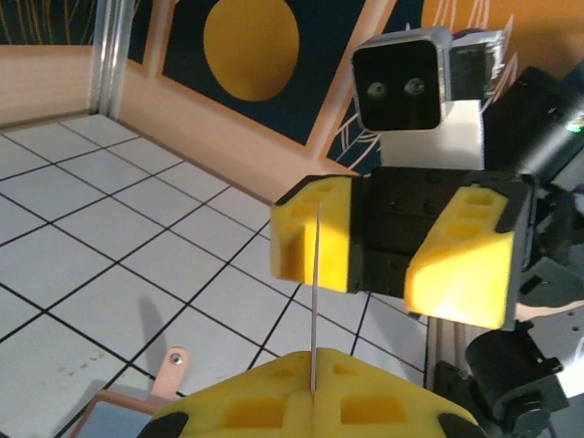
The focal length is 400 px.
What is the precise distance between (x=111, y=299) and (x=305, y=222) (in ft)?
1.14

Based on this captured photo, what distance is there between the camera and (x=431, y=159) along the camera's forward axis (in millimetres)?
199

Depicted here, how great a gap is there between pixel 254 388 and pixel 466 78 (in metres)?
0.16

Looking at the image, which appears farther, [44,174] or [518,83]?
[44,174]

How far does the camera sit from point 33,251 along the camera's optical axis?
0.44 meters

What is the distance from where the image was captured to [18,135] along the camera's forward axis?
2.008 ft

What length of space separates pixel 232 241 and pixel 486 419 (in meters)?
0.39

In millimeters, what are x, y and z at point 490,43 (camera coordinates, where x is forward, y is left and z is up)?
(170, -86, 76)

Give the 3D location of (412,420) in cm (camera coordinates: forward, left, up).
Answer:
(6.1, -1.9, -3.2)

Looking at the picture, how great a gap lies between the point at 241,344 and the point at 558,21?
0.59 meters

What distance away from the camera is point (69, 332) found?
0.38 metres

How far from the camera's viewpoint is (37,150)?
0.60m

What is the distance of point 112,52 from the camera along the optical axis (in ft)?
2.45

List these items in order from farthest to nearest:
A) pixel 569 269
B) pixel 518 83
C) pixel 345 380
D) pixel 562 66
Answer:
1. pixel 562 66
2. pixel 569 269
3. pixel 518 83
4. pixel 345 380

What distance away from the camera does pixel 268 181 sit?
766 millimetres

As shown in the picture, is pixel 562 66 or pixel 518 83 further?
pixel 562 66

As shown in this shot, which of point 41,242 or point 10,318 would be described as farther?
point 41,242

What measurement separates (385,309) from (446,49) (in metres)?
0.48

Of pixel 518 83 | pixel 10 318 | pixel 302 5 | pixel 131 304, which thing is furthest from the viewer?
pixel 302 5

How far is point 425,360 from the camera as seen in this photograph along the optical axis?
53.3 cm

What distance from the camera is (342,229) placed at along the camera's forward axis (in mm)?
185

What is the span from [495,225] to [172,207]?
53.7 centimetres

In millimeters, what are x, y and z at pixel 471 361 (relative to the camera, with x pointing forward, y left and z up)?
(404, -187, -149)
